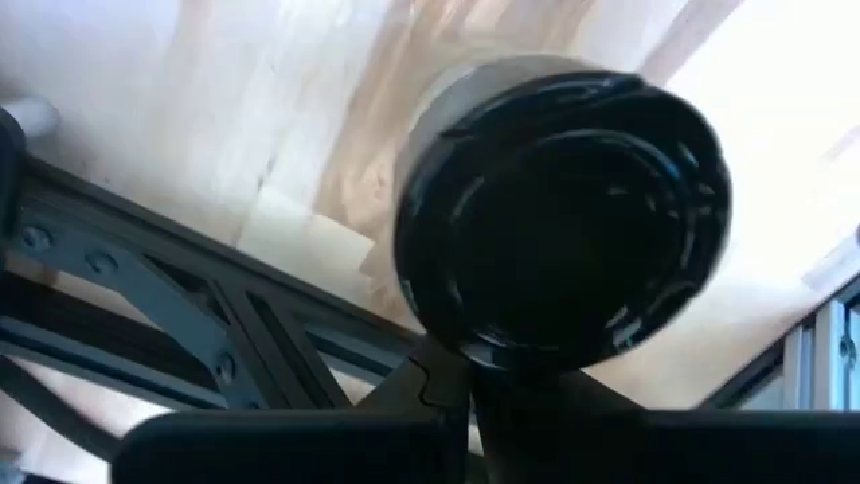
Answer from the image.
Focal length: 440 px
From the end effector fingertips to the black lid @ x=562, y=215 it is 0.052 m.
